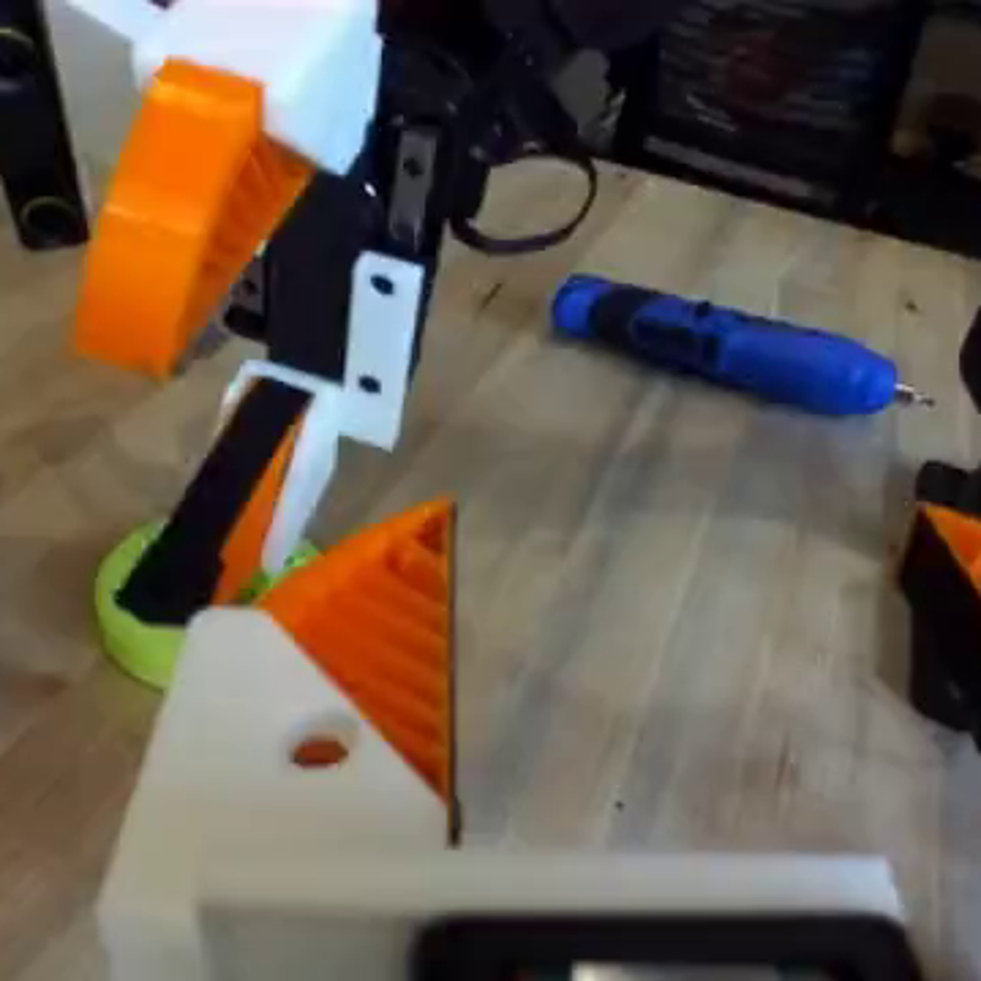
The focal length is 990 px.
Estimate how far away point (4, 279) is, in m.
0.60
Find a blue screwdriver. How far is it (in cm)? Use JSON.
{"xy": [807, 369], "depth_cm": 58.0}
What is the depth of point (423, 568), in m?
0.15
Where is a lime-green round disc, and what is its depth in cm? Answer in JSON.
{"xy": [140, 644], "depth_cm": 35.8}
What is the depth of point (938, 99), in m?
1.48
